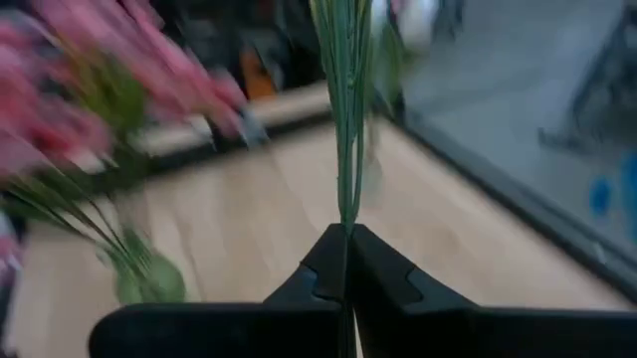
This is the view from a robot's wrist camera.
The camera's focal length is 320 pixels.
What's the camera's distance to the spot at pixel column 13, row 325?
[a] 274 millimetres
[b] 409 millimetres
b

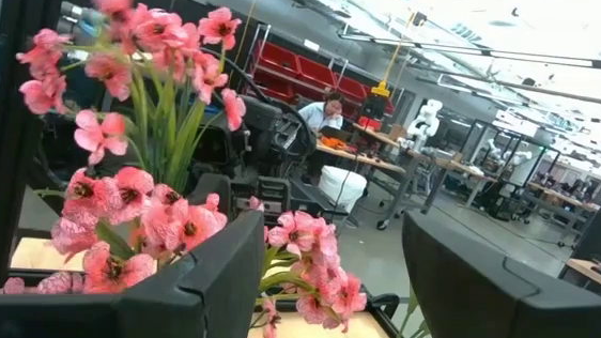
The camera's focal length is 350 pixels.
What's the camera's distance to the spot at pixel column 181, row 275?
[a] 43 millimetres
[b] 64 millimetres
b

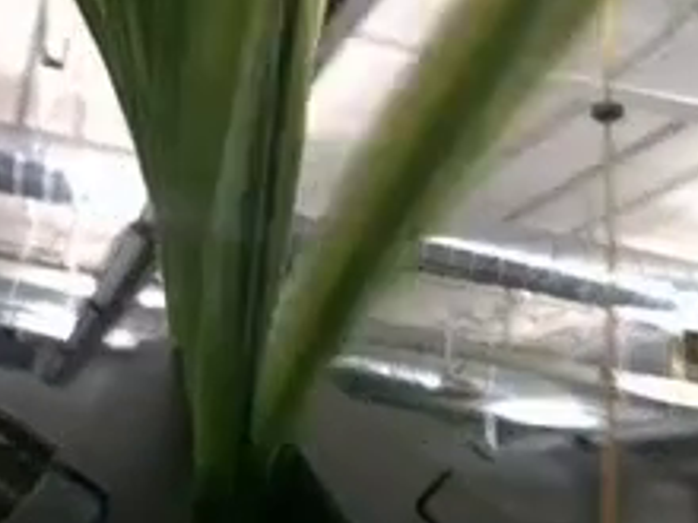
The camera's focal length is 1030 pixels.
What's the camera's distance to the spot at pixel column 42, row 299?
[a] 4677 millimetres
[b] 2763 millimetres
a

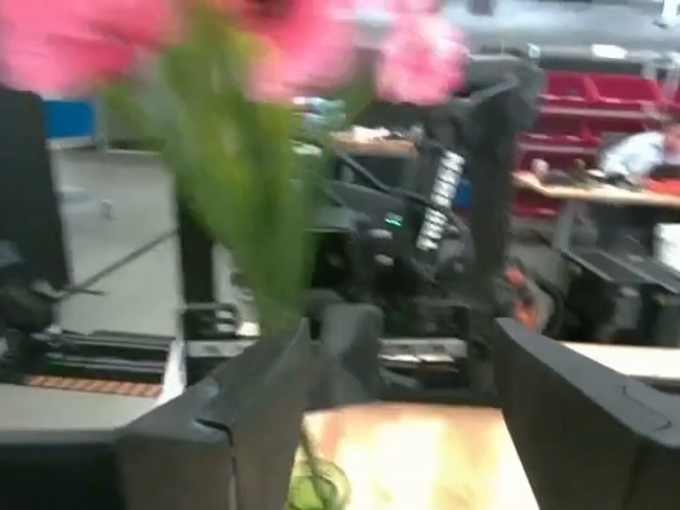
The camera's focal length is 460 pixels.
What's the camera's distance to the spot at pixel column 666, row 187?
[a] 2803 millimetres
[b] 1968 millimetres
a

